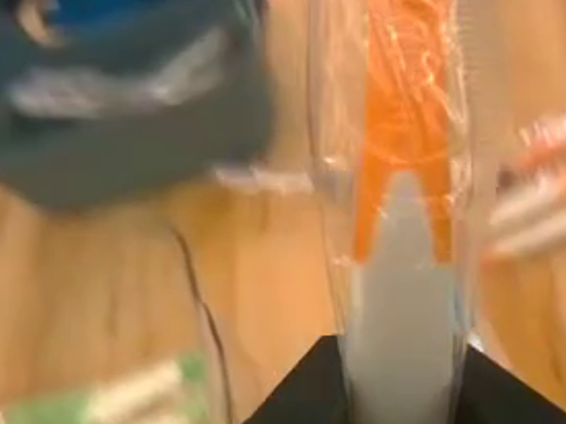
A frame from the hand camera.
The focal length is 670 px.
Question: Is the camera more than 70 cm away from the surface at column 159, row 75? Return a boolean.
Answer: false

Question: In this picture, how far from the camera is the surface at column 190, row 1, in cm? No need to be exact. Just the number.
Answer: 48

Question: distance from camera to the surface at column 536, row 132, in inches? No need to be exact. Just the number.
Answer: 15

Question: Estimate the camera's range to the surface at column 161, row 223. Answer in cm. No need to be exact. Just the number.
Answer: 44

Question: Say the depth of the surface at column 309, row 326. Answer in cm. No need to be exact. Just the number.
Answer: 36

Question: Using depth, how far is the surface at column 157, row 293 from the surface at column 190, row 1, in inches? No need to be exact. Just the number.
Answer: 8

